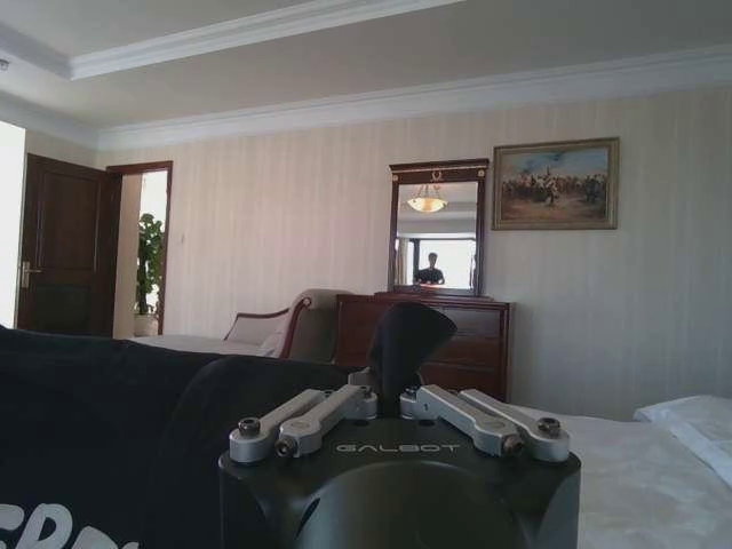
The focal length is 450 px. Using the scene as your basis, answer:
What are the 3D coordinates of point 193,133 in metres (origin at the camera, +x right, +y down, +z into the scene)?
(-1.631, -1.418, 4.358)

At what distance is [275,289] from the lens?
3927mm

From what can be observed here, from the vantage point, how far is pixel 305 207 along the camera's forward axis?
3835 millimetres

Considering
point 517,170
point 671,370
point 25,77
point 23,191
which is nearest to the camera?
point 671,370

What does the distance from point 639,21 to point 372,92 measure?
71.58 inches

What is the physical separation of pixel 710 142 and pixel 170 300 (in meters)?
4.495

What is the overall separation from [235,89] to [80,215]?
87.45 inches

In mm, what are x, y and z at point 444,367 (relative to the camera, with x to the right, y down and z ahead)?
(529, 569, 2838)

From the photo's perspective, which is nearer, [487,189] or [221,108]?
[487,189]

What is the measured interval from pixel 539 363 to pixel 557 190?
1.192 meters

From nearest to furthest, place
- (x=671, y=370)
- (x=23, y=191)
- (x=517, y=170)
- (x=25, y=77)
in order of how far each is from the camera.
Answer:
(x=671, y=370)
(x=517, y=170)
(x=25, y=77)
(x=23, y=191)

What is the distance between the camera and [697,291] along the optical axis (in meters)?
2.733

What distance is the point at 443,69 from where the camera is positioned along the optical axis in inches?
123.97

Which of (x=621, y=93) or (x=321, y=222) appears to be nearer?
(x=621, y=93)

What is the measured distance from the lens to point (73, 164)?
4.442 meters

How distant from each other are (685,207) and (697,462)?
8.125 feet

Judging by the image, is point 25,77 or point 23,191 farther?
point 23,191

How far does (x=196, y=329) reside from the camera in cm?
427.1

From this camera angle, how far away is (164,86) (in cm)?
362.5

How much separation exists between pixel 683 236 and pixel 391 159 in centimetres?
204.8

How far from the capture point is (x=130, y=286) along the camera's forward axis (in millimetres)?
4930

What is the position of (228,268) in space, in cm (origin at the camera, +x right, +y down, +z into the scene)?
(-122.5, -9.1, 413.8)

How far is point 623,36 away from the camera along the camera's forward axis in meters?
2.647
